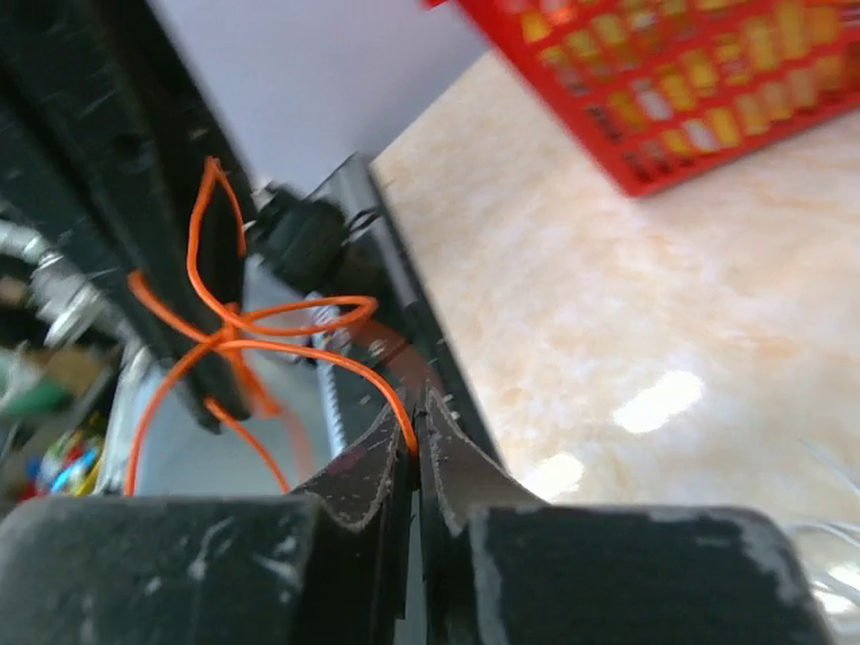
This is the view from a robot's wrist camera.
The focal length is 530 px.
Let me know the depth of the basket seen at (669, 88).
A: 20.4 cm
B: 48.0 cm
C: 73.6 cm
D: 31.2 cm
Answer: D
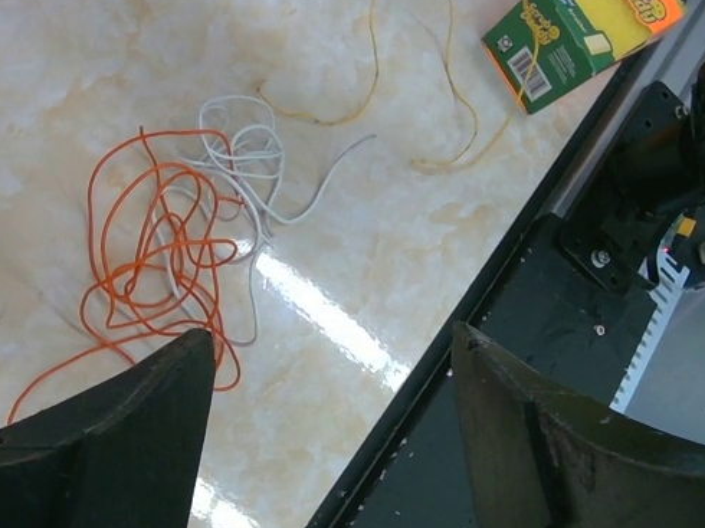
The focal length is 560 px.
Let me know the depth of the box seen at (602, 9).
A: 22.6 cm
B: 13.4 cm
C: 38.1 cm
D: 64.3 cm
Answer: C
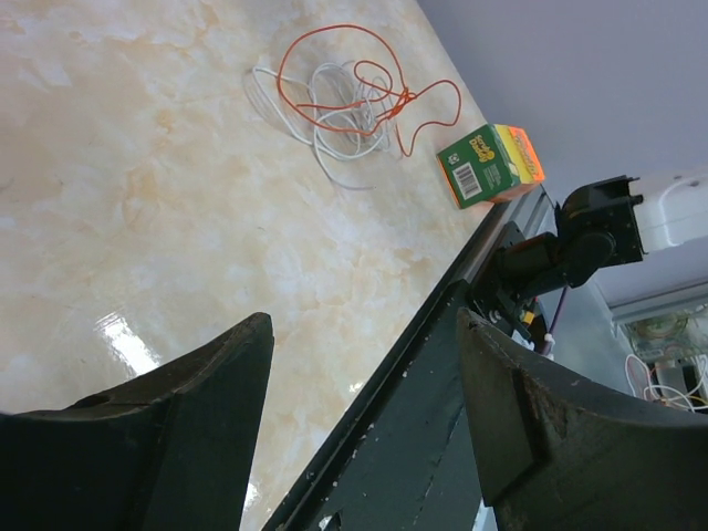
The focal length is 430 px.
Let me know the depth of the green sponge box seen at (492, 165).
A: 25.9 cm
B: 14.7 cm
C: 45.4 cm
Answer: C
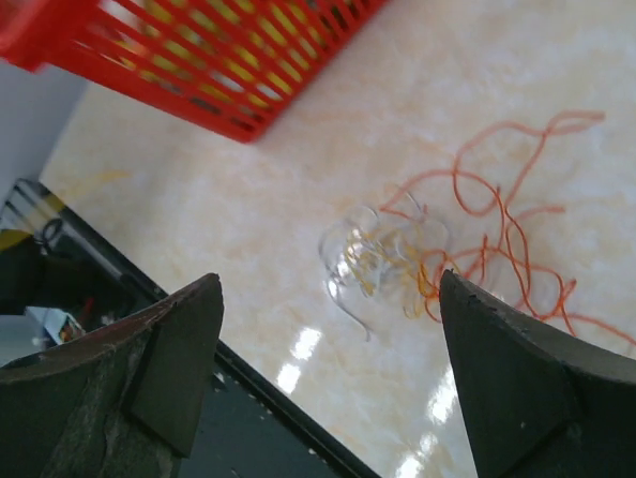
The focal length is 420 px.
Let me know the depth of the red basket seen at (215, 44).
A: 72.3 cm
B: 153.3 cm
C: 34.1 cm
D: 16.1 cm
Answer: C
